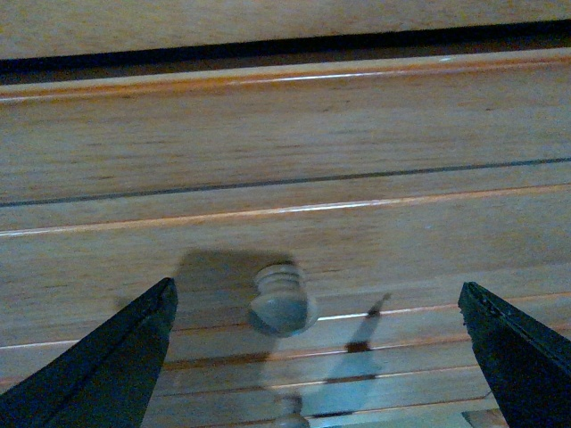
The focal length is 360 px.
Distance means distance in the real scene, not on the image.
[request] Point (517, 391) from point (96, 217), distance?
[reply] 11.2 cm
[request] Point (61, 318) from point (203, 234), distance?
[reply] 6.8 cm
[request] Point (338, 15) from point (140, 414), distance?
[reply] 9.8 cm
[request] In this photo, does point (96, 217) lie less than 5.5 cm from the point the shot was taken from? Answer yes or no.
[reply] no
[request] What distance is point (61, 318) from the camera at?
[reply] 12.5 cm
